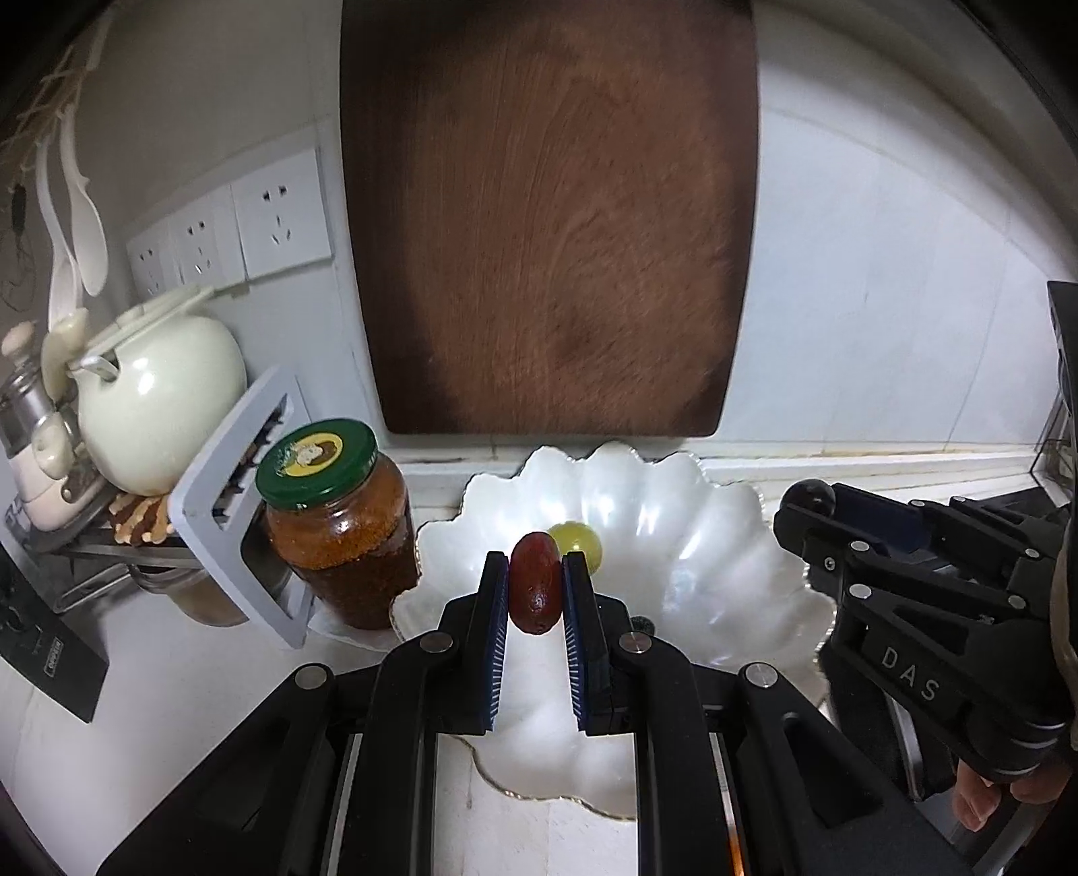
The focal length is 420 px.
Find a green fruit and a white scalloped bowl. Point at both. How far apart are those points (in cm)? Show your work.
Green fruit: pixel (574, 536), depth ≈ 29.1 cm
White scalloped bowl: pixel (694, 558), depth ≈ 31.6 cm
Gap across the image ≈ 10.6 cm
Depth gap = 31.6 − 29.1 = 2.5 cm
Total distance = √(gap across the image² + depth gap²) = √(10.6² + 2.5²) = 10.9 cm
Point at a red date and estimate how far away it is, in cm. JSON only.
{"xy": [537, 558], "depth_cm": 12.0}
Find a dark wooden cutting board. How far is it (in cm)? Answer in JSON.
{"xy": [552, 166], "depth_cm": 20.1}
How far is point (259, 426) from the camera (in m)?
0.250
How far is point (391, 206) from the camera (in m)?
0.216
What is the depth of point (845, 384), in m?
0.311
